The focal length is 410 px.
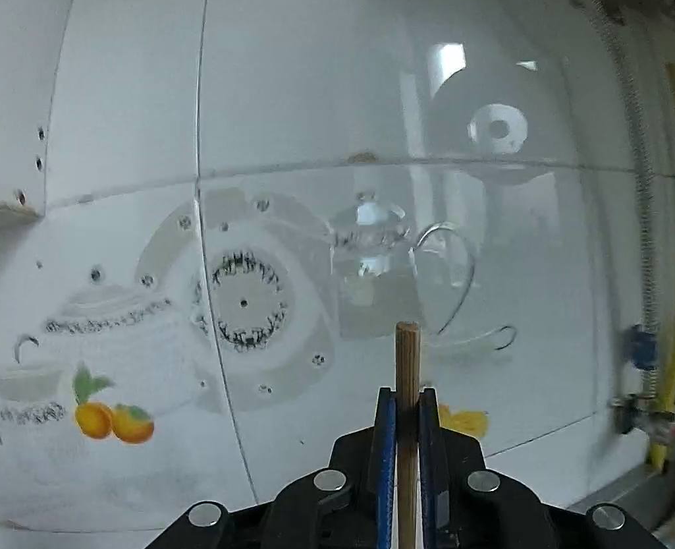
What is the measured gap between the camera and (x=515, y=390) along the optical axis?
1.023 feet

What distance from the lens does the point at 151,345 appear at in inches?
10.02

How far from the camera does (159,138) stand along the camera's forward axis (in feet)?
0.828

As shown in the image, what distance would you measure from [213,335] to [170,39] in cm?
21.9

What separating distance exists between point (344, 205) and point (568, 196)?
20.7 centimetres

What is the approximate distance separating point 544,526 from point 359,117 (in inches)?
10.91

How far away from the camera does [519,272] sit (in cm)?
31.0

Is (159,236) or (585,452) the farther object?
(585,452)

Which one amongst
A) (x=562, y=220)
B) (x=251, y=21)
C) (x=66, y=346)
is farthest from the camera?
(x=562, y=220)

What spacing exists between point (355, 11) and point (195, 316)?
25.8cm

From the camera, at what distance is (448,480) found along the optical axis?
0.073m

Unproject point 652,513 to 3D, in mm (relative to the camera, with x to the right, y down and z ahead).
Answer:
(395, 315, 337)

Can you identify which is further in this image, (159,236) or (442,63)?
(442,63)

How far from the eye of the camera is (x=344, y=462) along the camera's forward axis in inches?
3.32

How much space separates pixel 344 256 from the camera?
28.1cm

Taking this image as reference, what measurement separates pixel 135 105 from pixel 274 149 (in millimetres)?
112

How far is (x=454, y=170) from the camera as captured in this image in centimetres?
29.5

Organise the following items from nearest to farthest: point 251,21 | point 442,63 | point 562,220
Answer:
point 251,21 → point 442,63 → point 562,220

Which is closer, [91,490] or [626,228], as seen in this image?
[91,490]

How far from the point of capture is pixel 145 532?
25.1cm

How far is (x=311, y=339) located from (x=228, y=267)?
7.5 centimetres

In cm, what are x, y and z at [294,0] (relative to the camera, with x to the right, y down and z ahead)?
(-4.4, -21.4, 26.7)

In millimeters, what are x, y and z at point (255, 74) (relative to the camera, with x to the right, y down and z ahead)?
(-64, -143, 264)
